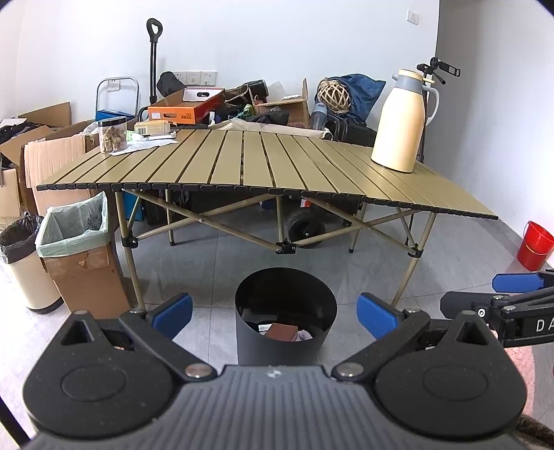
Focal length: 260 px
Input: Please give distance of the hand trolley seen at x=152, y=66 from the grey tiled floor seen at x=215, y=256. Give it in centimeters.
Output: About 96.9 centimeters.
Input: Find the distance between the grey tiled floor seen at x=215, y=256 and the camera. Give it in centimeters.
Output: About 106.4 centimeters.
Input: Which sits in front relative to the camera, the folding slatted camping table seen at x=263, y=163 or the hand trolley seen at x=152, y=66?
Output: The folding slatted camping table.
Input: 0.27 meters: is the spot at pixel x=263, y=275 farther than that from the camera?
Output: Yes.
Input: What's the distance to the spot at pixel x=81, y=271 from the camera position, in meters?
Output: About 0.539 meters.
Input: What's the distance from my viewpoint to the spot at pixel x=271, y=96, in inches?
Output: About 48.9 inches.
